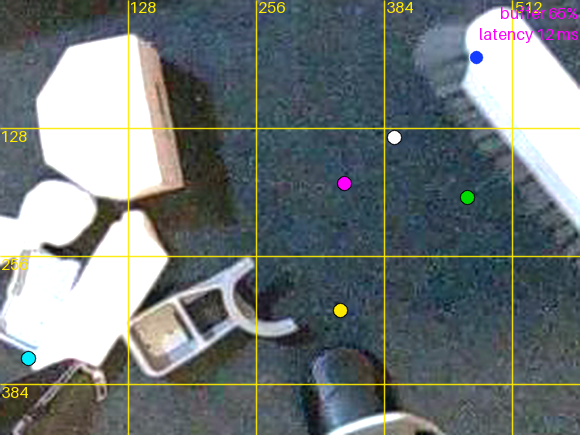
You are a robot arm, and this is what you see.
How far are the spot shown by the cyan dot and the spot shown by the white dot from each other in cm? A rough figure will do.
From the spot shown by the cyan dot to the spot shown by the white dot it is 33 cm.
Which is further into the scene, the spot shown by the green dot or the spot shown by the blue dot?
Of the two, the spot shown by the green dot and the spot shown by the blue dot, the farther is the spot shown by the green dot.
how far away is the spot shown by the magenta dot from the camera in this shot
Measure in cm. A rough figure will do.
The scene depth at the spot shown by the magenta dot is 63 cm.
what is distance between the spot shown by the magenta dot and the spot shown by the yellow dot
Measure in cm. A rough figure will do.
The direct distance between the spot shown by the magenta dot and the spot shown by the yellow dot works out to 10 cm.
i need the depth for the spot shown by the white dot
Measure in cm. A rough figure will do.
By my estimate, the spot shown by the white dot is 63 cm from the camera.
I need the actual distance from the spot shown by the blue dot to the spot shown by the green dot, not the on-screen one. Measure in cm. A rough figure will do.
From the spot shown by the blue dot to the spot shown by the green dot it is 13 cm.
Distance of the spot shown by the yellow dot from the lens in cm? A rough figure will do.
The spot shown by the yellow dot appears at a camera distance of 64 cm.
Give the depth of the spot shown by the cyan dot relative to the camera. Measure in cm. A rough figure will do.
The camera sees the spot shown by the cyan dot at a depth of 65 cm.
